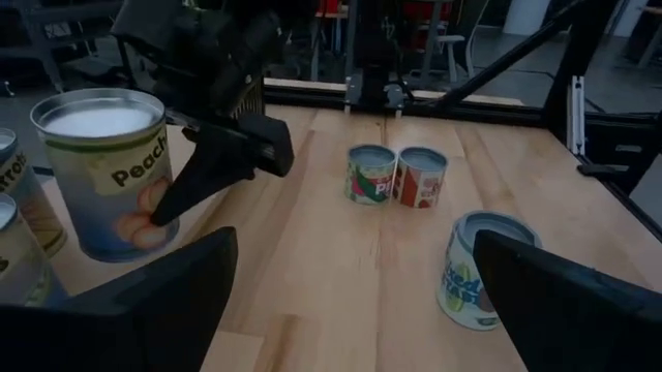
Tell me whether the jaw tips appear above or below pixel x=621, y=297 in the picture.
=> above
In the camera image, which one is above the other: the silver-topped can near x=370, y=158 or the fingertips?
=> the silver-topped can near x=370, y=158
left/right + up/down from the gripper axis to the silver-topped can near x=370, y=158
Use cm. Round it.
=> 4 centimeters to the right, 6 centimeters down
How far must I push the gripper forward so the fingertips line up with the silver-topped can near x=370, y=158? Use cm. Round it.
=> 33 centimeters
